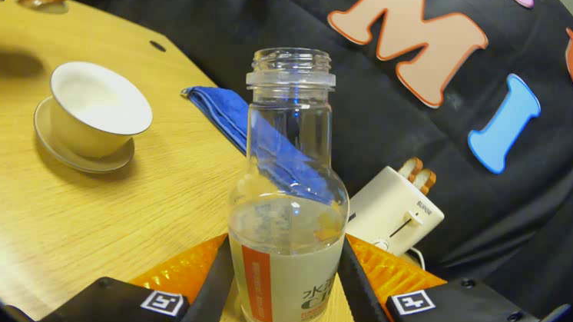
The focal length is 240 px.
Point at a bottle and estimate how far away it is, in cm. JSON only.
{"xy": [290, 200], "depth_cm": 9.7}
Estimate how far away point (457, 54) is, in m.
0.507
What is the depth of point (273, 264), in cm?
9.1
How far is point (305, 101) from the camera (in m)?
0.097
